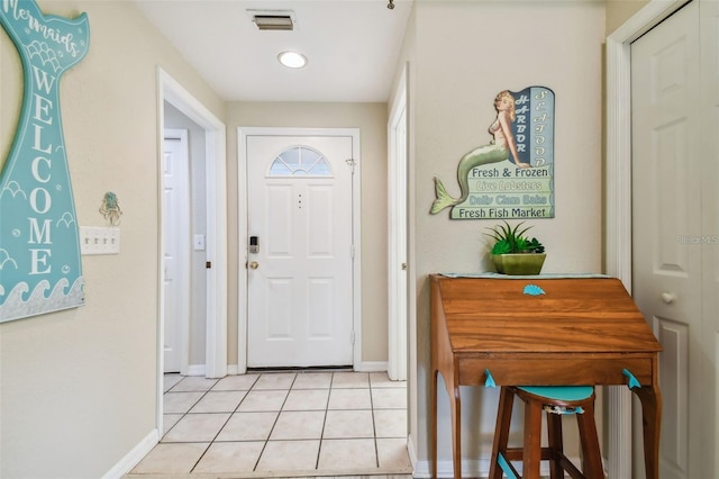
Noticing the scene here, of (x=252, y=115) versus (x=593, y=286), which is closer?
(x=593, y=286)

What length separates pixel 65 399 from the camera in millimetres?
1246

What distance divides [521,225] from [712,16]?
0.94m

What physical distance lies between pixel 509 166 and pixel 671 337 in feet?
3.10

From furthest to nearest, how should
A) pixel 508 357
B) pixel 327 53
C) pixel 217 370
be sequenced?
pixel 217 370, pixel 327 53, pixel 508 357

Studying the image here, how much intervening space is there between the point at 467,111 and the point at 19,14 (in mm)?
1728

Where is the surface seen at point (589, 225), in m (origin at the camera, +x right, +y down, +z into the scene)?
(1.10, -0.07, 1.52)

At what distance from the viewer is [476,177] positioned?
151cm

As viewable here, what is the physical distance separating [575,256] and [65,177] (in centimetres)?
221

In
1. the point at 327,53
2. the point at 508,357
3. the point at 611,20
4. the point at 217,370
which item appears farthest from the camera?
the point at 217,370

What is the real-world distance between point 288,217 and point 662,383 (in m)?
2.46

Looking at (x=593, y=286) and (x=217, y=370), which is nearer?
(x=593, y=286)

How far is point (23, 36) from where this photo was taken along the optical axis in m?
1.09

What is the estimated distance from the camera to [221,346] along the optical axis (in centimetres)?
261

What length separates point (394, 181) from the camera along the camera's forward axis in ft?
8.18

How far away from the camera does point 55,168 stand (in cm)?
119

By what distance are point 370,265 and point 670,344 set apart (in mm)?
1869

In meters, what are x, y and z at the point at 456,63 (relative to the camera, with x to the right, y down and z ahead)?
(0.46, -0.83, 1.50)

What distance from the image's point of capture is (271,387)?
7.98ft

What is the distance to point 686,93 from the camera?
3.95 ft

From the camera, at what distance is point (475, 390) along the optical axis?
1.49 meters

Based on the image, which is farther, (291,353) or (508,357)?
(291,353)

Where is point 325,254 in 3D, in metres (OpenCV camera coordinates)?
(-0.30, 0.13, 2.74)
